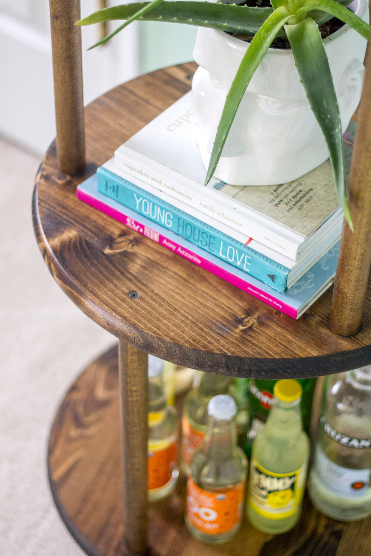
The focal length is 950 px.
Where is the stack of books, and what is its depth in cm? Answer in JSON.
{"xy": [223, 212], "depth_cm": 89.3}
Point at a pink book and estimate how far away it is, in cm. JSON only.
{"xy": [216, 265], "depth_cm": 91.3}
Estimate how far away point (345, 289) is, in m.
0.837
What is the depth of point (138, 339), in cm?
85.5
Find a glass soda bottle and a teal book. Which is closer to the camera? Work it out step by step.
Glass soda bottle: pixel (279, 463), depth: about 110.9 cm
Teal book: pixel (194, 229), depth: about 91.9 cm
Comparison: 91.9 < 110.9
Closer: teal book
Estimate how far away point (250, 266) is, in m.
0.896
